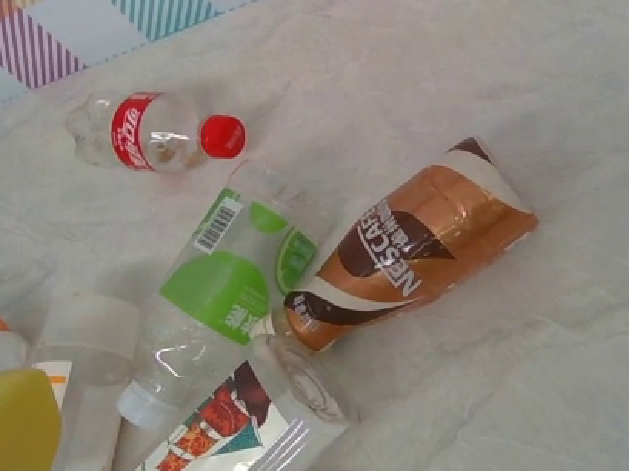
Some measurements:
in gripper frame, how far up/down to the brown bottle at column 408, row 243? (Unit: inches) 3.4in down
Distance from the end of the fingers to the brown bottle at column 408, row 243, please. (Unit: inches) about 7.8in
